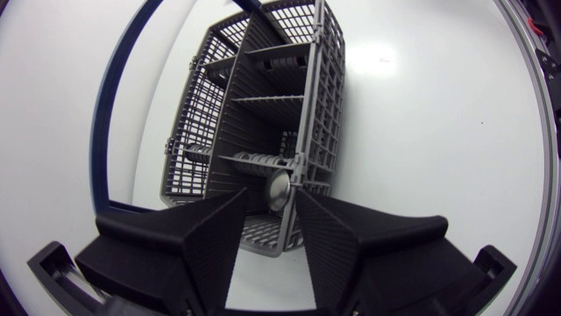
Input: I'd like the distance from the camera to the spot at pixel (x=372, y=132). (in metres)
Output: Maybe 0.207 metres.
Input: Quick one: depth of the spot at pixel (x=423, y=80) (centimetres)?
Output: Its depth is about 18.3 centimetres.
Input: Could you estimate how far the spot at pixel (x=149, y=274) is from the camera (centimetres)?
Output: Its depth is about 2.9 centimetres.
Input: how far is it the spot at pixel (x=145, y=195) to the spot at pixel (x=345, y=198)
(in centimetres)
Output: 46.6 centimetres or so.
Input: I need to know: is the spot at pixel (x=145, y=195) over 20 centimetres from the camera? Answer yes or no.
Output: Yes
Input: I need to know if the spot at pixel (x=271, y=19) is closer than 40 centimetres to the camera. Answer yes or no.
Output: Yes
